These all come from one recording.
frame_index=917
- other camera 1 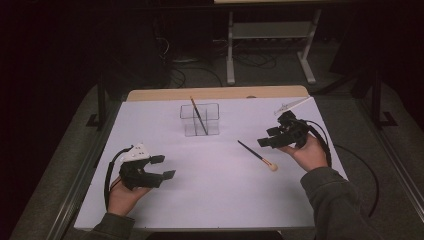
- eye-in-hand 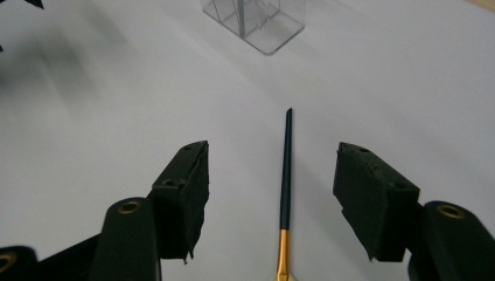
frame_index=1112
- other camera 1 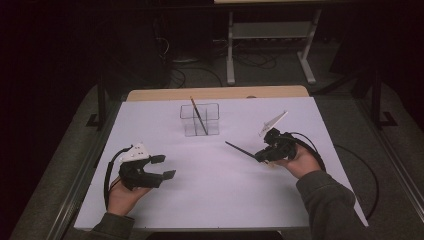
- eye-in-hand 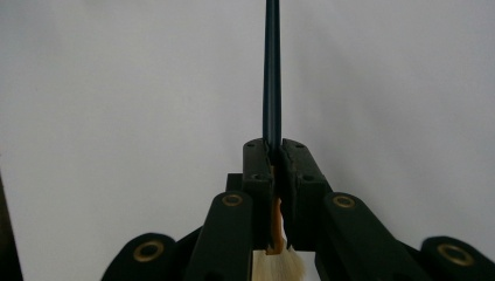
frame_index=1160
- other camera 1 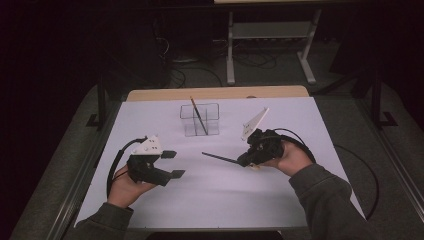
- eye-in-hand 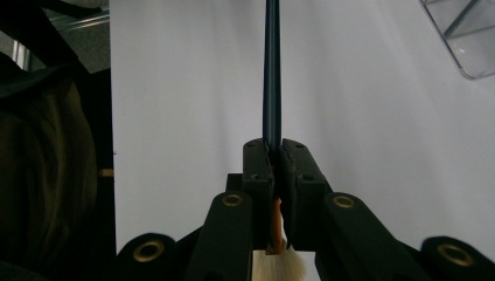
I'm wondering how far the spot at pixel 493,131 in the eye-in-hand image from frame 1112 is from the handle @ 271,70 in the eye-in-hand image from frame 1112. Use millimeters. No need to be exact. I get 153 millimetres.
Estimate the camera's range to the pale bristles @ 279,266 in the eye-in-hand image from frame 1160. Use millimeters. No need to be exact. Approximately 83 millimetres.
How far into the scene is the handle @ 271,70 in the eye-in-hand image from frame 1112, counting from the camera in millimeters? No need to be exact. Close to 95 millimetres.
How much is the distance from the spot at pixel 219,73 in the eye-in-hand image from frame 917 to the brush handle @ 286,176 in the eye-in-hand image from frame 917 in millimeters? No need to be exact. About 137 millimetres.
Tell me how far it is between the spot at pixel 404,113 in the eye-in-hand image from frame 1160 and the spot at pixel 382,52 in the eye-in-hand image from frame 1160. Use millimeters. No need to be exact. Roughly 61 millimetres in a straight line.
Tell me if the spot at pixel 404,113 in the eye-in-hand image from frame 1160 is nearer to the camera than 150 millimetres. Nope
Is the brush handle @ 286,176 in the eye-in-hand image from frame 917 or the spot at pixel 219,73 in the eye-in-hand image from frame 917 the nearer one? That would be the brush handle @ 286,176 in the eye-in-hand image from frame 917.
